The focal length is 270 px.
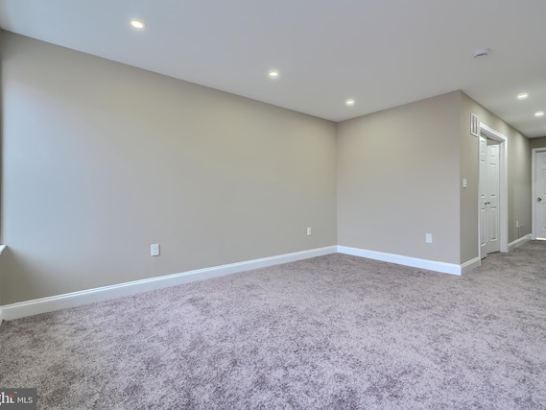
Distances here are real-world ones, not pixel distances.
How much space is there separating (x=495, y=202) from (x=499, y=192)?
24 cm

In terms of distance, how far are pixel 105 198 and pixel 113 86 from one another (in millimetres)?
1107

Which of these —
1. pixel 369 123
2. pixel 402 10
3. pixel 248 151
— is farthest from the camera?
pixel 369 123

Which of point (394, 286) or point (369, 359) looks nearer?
point (369, 359)

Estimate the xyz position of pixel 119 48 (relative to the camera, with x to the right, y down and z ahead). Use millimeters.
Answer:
(-1395, -1421, 2499)

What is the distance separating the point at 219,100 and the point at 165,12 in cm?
144

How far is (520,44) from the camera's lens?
2.38 m

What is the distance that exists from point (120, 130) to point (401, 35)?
273 centimetres

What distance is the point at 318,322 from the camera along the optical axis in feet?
7.14

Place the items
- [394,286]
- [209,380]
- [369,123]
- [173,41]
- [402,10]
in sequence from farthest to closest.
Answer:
[369,123], [394,286], [173,41], [402,10], [209,380]

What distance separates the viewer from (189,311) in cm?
240

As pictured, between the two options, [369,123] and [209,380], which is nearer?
[209,380]

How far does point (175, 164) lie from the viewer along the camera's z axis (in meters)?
3.11

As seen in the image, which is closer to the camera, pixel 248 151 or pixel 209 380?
pixel 209 380

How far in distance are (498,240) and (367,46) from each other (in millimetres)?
4467

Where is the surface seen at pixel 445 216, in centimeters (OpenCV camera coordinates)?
(228, 15, 356)

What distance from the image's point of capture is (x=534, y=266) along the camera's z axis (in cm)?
380

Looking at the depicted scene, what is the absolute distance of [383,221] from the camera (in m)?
4.27

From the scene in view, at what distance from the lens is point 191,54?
260 centimetres

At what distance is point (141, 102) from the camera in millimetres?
2886

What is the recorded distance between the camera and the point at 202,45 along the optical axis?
2456mm

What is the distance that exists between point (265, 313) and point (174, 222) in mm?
1498

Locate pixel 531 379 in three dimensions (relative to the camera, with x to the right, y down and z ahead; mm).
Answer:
(1406, 951, 1462)
